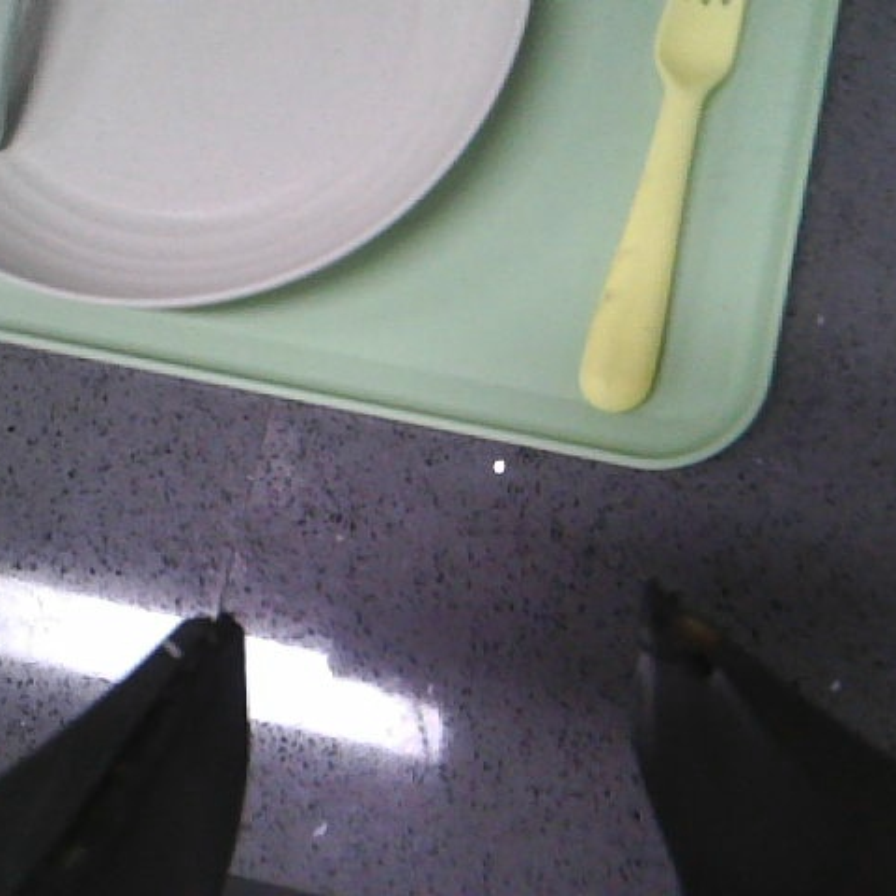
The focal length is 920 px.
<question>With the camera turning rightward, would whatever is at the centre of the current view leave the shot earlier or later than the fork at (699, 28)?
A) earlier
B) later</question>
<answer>A</answer>
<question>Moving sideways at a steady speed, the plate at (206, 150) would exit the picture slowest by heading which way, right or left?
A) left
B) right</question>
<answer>B</answer>
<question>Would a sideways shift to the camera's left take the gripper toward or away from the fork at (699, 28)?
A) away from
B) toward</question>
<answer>A</answer>
